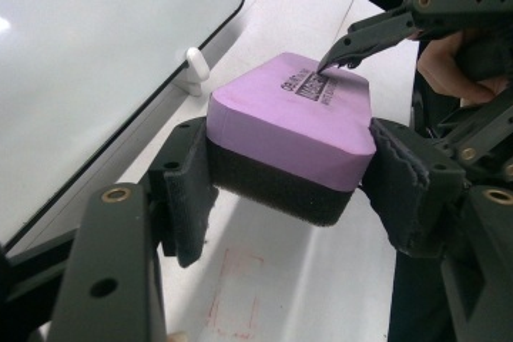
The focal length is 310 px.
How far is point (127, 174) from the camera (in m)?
0.180
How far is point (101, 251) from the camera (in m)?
0.059
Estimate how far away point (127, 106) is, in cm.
16.5
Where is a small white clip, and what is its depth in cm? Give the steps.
Position in the image: (194, 74)
Edge pixels: (185, 68), (208, 77)
Size in pixels = √((208 - 185)² + (77 - 68)²) = 25 px
Physical size ≈ 1.6 cm
Distance from the camera = focal length × physical size / size in pixels = 310 × 1.6 / 25 = 19.8 cm
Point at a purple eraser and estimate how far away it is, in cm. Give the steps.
Position in the image: (288, 116)
Edge pixels: (224, 87), (372, 142)
Size in pixels = √((372 - 224)² + (142 - 87)²) = 158 px
Physical size ≈ 5.0 cm
Distance from the camera = focal length × physical size / size in pixels = 310 × 5.0 / 158 = 9.8 cm
